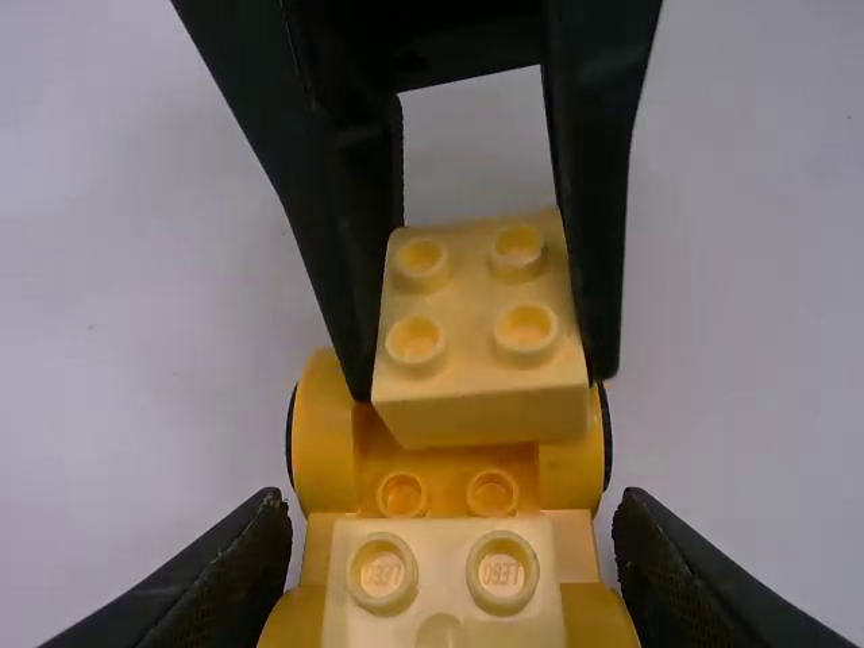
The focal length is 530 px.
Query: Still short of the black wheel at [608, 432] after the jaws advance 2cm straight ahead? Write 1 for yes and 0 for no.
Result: 0
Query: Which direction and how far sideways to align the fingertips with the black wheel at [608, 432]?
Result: Should be 29mm to the right.
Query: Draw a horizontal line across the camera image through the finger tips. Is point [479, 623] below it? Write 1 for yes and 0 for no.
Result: 1.
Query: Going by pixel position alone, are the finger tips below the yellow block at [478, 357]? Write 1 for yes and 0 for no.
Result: 1.
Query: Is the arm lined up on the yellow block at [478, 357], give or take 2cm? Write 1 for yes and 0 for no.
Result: 0
